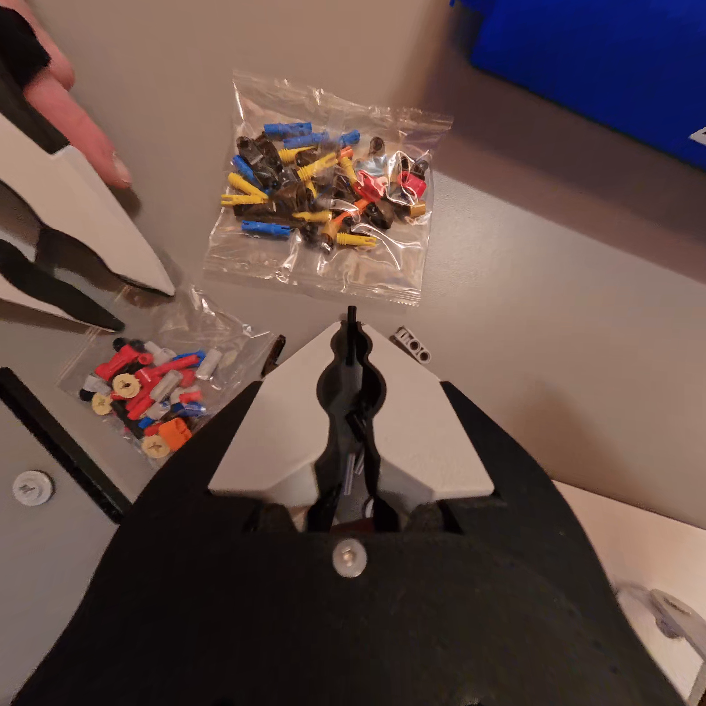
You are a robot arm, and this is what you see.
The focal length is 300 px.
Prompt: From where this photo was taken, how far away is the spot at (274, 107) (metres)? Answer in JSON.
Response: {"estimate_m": 0.151}

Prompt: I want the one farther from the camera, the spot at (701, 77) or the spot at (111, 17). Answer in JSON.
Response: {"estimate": "spot at (111, 17)"}

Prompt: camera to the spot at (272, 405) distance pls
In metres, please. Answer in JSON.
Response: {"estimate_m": 0.085}

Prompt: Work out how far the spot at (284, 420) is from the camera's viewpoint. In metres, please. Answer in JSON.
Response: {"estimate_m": 0.080}

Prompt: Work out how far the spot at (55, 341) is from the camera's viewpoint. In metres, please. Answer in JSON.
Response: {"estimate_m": 0.157}

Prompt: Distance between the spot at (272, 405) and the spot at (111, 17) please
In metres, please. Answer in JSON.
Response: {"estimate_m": 0.216}

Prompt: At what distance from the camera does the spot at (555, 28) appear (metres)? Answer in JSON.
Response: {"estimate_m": 0.124}

